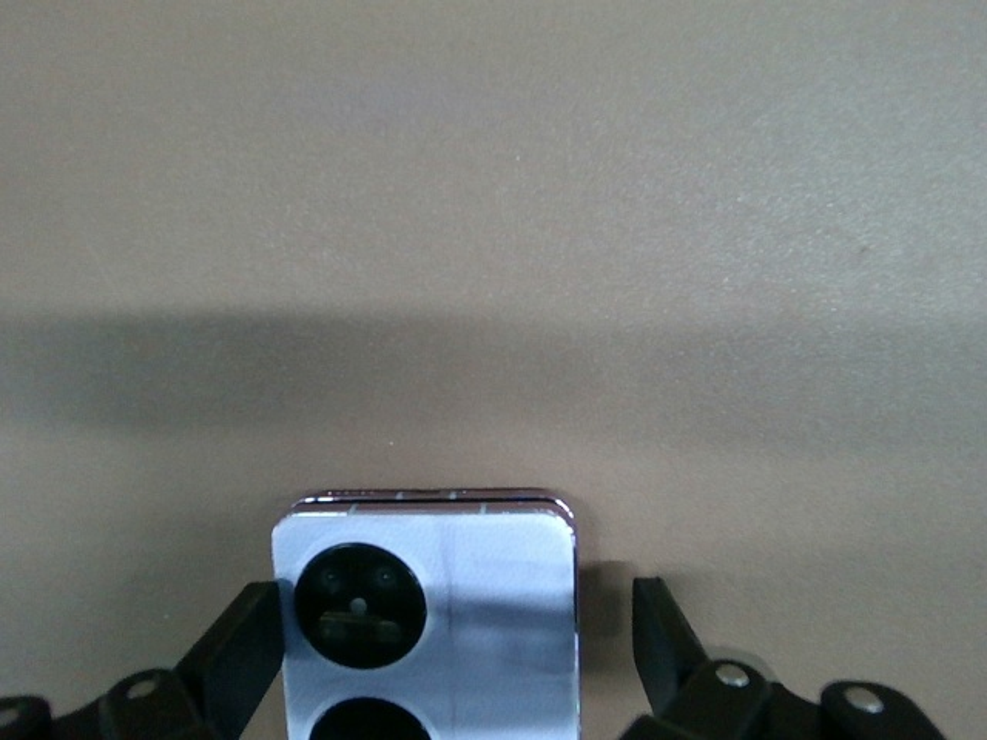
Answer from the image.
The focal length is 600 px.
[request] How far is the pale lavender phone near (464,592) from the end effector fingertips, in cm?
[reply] About 2.7 centimeters
